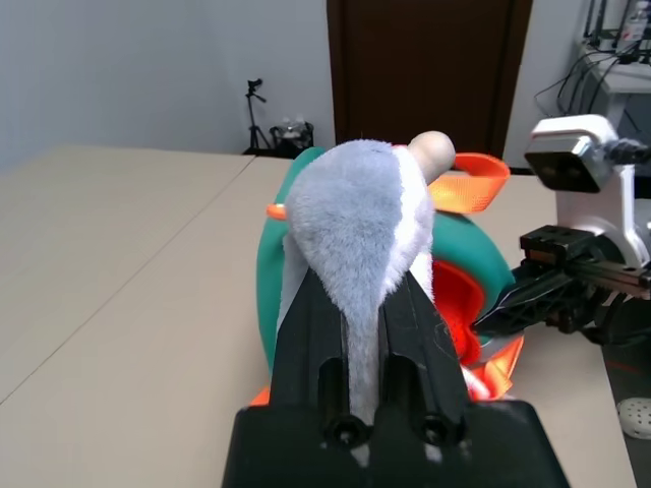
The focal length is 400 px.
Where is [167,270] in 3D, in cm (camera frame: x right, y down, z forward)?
(-22.4, 3.4, 56.5)

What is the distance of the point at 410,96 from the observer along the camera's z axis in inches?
85.75

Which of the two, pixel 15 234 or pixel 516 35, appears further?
pixel 516 35

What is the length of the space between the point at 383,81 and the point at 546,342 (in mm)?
1995

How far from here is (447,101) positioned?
2.144 meters

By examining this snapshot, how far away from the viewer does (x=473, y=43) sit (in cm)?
195.1

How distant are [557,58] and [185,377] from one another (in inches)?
87.44

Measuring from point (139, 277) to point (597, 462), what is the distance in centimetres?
55.3

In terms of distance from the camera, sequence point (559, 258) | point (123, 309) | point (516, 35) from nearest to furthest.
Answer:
point (559, 258), point (123, 309), point (516, 35)

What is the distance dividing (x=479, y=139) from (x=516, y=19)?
596 millimetres

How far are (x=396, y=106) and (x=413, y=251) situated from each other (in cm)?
229.3

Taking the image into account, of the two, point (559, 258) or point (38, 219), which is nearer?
point (559, 258)

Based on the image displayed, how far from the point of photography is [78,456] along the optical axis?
0.355 m

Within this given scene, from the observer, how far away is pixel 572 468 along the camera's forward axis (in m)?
0.337

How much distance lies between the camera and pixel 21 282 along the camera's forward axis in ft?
1.806

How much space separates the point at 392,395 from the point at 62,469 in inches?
15.40

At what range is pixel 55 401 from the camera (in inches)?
15.74

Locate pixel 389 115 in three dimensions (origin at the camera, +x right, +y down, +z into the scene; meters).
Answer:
(0.354, -0.746, 2.278)

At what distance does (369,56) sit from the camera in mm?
2116

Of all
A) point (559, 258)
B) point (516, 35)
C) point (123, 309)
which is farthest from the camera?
point (516, 35)

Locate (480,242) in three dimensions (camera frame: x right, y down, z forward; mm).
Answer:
(86, -2, 225)

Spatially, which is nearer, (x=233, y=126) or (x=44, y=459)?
(x=44, y=459)

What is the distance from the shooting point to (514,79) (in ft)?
6.554
